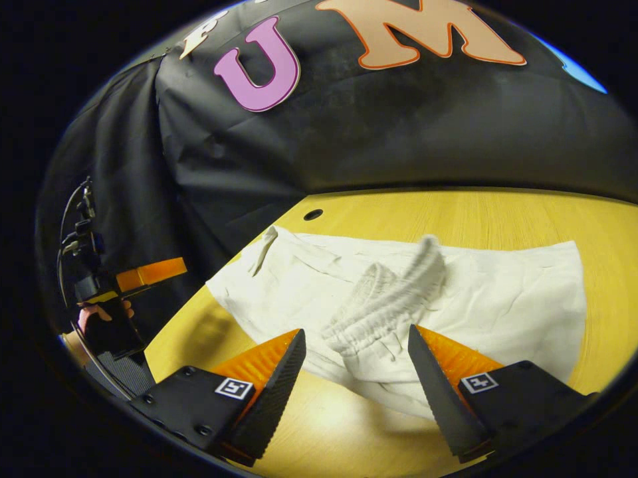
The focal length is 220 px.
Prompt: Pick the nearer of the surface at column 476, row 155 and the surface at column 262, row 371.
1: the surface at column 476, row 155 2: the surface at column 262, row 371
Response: 2

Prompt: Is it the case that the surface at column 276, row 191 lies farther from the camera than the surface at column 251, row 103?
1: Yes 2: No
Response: 1

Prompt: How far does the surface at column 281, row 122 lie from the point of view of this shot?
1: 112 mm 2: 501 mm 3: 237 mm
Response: 2

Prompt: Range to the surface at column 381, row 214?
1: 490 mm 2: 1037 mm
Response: 1

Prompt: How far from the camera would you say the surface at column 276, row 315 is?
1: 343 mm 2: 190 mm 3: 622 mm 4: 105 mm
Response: 1

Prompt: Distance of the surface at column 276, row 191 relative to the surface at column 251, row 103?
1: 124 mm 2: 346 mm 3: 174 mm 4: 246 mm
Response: 2

